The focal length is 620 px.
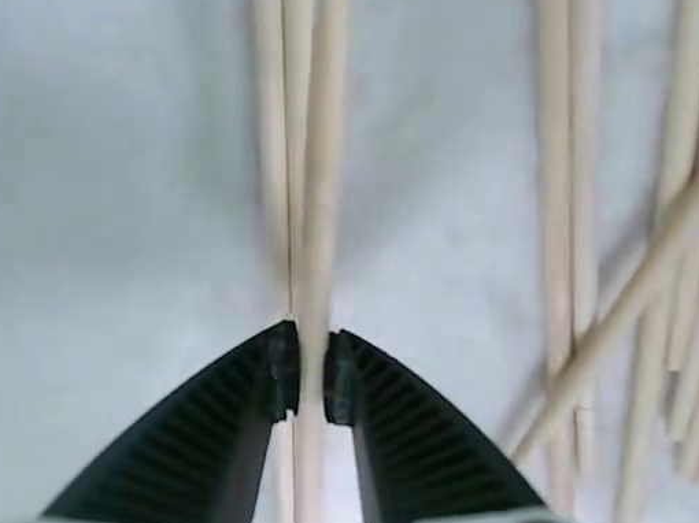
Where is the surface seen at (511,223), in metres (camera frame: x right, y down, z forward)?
(0.034, -0.008, 0.131)

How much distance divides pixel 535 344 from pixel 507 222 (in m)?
0.032

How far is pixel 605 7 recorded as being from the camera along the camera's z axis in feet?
0.376

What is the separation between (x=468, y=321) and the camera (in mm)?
141

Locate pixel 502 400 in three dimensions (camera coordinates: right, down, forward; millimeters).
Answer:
(37, 34, 150)

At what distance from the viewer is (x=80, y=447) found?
15.5 cm

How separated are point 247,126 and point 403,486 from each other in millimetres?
73

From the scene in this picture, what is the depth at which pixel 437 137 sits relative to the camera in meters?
0.124

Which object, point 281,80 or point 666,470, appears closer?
point 281,80

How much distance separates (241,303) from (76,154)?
1.81 inches

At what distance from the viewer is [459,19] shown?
0.376 feet

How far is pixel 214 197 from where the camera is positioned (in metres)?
0.128

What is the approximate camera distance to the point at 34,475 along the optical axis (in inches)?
6.23

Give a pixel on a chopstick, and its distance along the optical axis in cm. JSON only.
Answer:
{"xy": [311, 147], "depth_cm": 12.1}

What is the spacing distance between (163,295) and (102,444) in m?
0.047

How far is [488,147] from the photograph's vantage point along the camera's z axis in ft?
0.408

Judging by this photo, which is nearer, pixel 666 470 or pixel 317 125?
pixel 317 125

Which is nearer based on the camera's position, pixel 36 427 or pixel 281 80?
pixel 281 80
